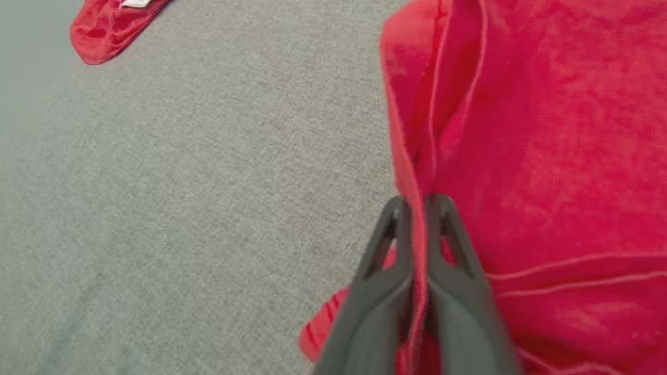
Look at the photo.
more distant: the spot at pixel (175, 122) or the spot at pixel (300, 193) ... spot at pixel (175, 122)
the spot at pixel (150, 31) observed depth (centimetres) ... 37.9
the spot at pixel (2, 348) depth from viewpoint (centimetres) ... 27.4
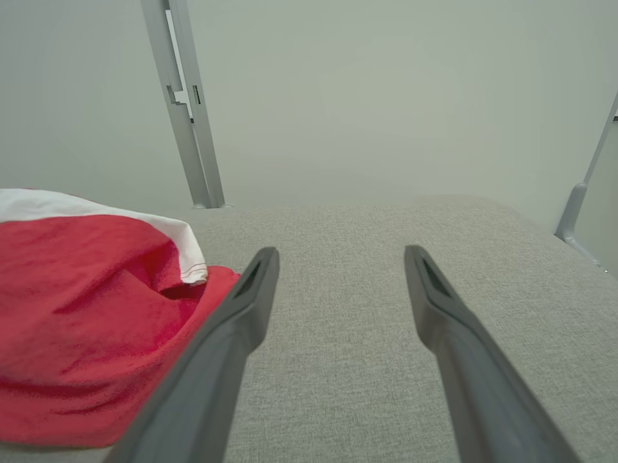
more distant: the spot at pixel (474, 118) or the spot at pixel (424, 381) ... spot at pixel (474, 118)
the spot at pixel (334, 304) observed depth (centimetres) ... 27.3
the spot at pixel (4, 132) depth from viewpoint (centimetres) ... 68.1
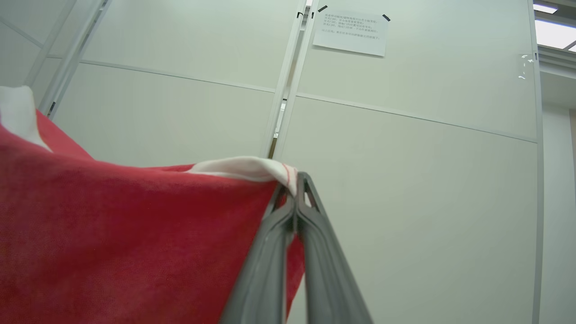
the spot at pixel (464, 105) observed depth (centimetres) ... 88.3
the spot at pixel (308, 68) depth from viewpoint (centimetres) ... 91.5
